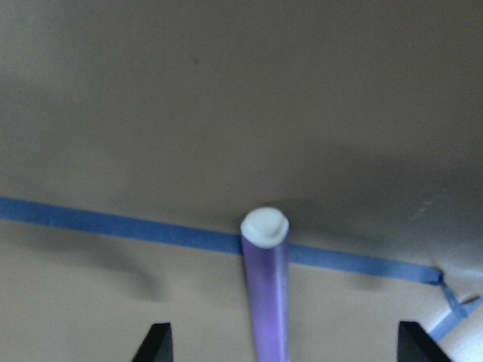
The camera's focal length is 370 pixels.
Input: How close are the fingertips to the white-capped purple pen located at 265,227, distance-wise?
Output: roughly 0.058 metres
